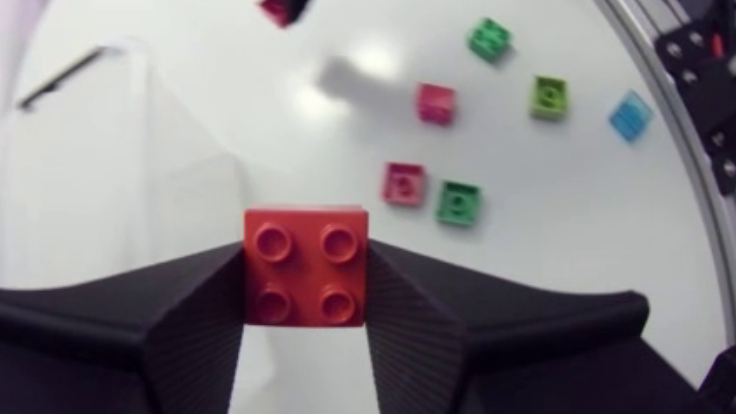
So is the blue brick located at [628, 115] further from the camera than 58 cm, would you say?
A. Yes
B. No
B.
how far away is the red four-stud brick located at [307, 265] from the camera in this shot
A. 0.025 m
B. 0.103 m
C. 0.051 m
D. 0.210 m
B.
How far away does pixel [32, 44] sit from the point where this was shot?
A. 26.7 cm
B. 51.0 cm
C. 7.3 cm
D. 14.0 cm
B.
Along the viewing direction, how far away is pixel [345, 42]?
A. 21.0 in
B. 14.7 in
B.
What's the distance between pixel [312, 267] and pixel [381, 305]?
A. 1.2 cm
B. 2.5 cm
B.
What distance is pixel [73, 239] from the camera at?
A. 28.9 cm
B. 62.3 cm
A.
